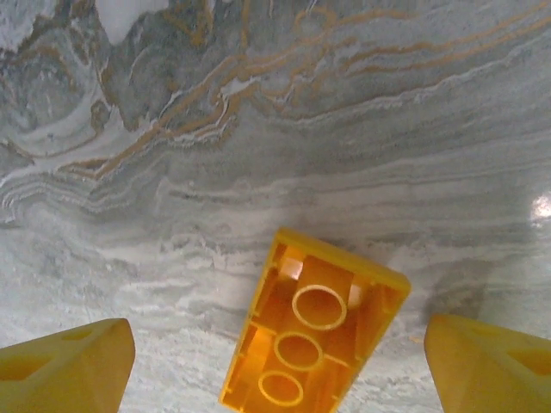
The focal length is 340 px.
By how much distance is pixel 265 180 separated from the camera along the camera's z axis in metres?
0.10

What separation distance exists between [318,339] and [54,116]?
106 millimetres

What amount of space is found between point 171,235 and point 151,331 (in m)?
0.05

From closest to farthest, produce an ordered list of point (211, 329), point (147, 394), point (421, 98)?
point (421, 98), point (211, 329), point (147, 394)

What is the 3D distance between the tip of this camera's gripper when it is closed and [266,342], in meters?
0.01

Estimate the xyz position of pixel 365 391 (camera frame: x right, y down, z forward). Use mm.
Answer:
(31, 64, 116)

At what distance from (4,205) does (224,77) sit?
0.346 feet

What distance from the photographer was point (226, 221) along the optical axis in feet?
0.34

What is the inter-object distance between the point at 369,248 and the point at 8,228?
0.14 metres

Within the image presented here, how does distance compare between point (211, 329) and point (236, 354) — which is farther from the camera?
point (211, 329)

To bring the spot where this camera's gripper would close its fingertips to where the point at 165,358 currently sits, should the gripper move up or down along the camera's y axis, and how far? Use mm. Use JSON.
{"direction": "down", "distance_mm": 27}

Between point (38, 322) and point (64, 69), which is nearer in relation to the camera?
point (64, 69)

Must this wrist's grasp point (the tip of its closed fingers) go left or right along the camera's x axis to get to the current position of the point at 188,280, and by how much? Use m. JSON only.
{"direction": "left", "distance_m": 0.032}

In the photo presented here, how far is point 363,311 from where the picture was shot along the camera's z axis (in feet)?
0.30

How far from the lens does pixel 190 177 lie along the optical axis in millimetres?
102

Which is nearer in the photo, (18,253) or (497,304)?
(497,304)

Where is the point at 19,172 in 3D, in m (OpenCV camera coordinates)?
(-0.093, -0.012, 0.120)

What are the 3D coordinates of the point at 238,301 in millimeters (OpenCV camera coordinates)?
(-13, 33, 116)

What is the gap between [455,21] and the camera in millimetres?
71

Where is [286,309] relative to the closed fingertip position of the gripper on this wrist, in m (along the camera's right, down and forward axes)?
(0.002, -0.006, 0.005)

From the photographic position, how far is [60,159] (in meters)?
0.11

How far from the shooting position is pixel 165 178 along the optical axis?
0.10m

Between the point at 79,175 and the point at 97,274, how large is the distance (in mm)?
40

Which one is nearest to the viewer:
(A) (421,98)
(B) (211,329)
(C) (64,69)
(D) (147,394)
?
(A) (421,98)

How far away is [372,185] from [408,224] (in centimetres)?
1.4

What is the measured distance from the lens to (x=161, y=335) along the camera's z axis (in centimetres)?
13.3

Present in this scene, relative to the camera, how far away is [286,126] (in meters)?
0.09
